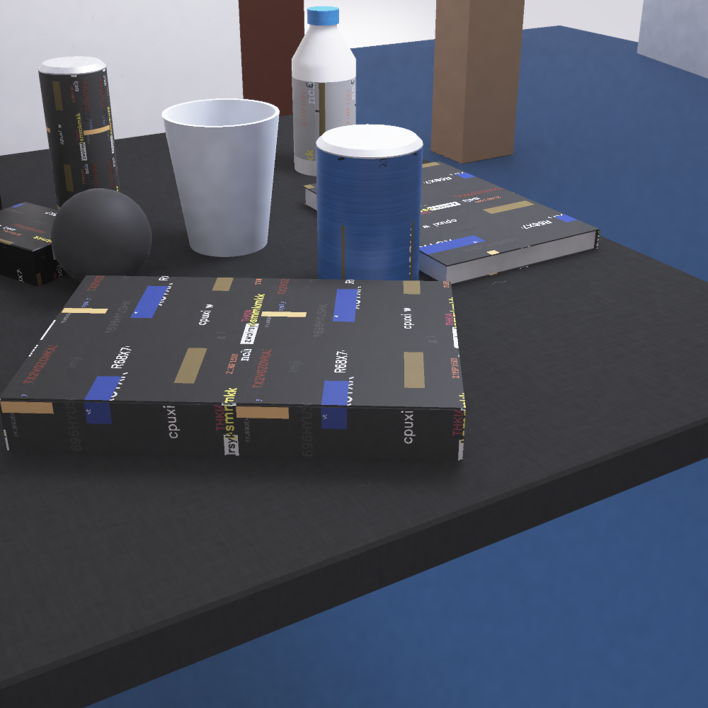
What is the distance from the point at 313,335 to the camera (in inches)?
23.34

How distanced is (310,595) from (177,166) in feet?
1.352

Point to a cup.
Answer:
(224, 171)

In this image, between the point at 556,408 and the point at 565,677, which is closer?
the point at 556,408

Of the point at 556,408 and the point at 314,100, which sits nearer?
the point at 556,408

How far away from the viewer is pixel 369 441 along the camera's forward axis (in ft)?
1.732

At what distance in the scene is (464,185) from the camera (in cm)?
89.6

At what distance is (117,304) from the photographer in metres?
0.632

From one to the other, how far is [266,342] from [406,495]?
0.136 m

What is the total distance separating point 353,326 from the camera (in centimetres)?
60.3

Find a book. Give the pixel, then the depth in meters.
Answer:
(486,228), 0.797 meters

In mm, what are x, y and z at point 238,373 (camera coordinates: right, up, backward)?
(-64, -11, -550)

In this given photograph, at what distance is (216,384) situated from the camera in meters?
0.540

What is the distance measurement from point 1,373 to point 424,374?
26.4cm

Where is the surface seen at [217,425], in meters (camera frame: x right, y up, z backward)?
(-0.072, -0.038, -0.527)

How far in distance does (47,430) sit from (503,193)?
0.485 m

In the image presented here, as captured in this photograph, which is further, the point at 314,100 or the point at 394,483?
the point at 314,100

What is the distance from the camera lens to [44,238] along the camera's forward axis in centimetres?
74.3

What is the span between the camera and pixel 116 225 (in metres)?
0.696
